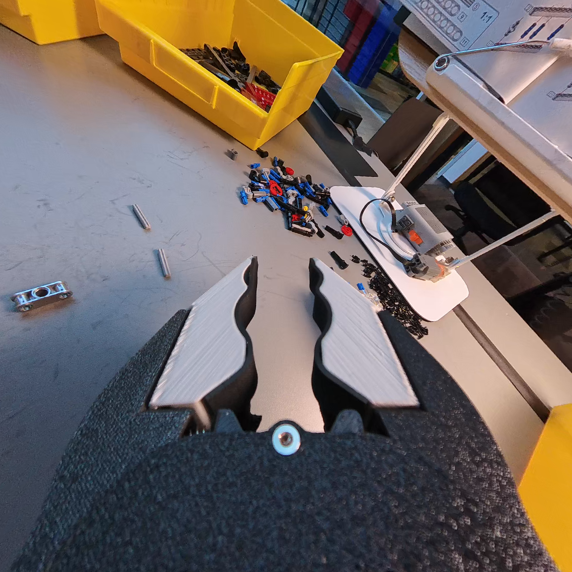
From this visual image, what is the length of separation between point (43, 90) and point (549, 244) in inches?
219.45

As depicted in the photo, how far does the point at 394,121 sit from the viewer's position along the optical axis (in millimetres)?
1822

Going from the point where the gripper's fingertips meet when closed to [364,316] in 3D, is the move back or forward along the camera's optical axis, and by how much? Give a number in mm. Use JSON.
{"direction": "back", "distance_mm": 61}

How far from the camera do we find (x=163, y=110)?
0.28 m

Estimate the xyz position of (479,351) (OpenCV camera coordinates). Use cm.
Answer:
(24.0, 8.0, 29.7)

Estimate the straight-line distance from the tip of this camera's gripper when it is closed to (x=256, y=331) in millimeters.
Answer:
61

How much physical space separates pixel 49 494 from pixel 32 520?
1.3 centimetres

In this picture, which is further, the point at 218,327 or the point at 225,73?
the point at 225,73

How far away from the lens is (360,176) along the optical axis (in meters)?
0.42

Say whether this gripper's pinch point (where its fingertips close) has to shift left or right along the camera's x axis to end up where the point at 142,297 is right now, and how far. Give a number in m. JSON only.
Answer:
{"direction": "left", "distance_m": 0.095}

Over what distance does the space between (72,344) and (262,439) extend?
137mm

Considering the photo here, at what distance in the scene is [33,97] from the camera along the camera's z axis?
0.21 metres

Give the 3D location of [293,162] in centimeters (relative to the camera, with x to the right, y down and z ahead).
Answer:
(1.1, -17.8, 34.5)

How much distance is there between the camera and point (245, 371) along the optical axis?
0.232ft

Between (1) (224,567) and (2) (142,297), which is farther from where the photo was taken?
(2) (142,297)

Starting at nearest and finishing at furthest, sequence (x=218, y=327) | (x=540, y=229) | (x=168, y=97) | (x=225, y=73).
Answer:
(x=218, y=327), (x=168, y=97), (x=225, y=73), (x=540, y=229)

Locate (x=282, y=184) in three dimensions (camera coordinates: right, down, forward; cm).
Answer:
(-0.4, -12.4, 29.3)

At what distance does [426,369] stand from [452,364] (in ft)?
0.79

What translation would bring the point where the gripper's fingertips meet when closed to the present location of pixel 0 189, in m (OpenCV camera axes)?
(-0.186, -0.048, 0.004)

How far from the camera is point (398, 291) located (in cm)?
28.9

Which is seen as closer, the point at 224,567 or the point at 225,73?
the point at 224,567

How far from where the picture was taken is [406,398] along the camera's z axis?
0.210 ft

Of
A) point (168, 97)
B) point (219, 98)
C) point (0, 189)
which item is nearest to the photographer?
point (0, 189)

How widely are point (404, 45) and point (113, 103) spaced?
30.3cm

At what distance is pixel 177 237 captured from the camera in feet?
0.64

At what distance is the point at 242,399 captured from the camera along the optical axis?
0.07 m

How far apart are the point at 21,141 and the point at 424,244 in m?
0.42
